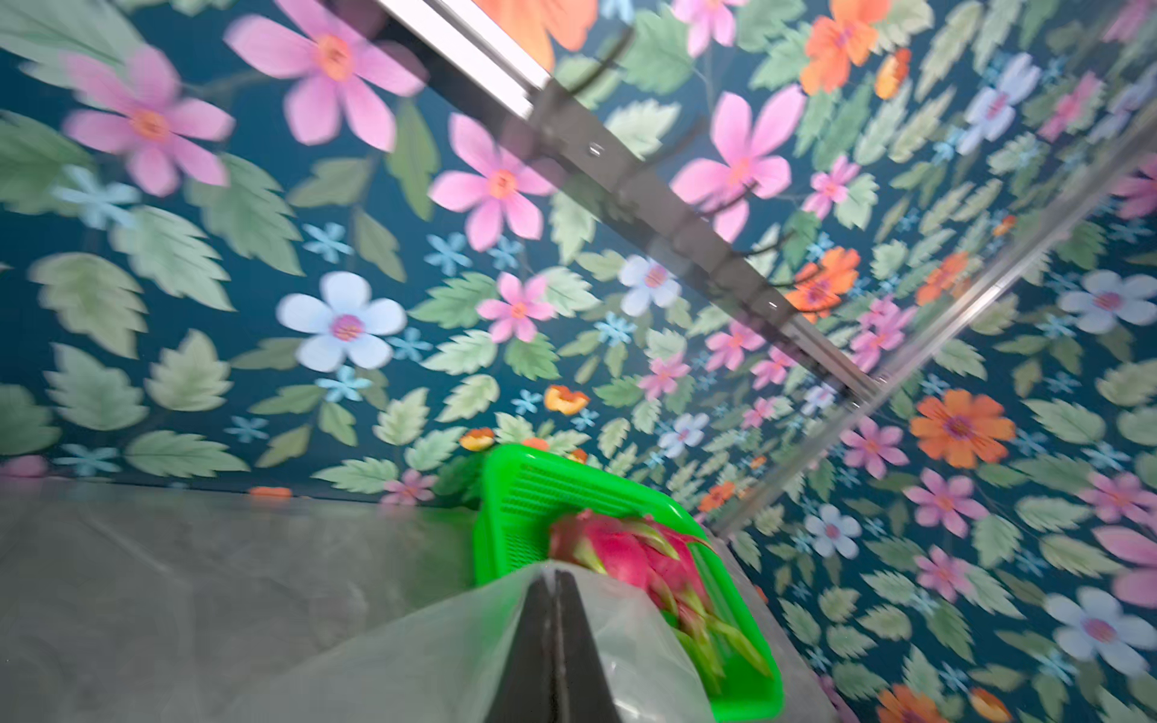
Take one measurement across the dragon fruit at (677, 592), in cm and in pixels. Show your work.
Real size ≈ 27.4 cm
Edges: (583, 511), (770, 672)
Size in the image = √((770 - 583)² + (672 - 511)²) = 247 px
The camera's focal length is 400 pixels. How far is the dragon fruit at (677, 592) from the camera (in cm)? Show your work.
Distance from the camera = focal length · real size / size in the image = 400 · 27.4 / 247 = 44.4 cm
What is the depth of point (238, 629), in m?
0.293
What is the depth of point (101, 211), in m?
0.237
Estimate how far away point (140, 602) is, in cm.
27.5
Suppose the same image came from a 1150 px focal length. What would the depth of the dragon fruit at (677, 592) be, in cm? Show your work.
Distance from the camera = focal length · real size / size in the image = 1150 · 27.4 / 247 = 127.6 cm
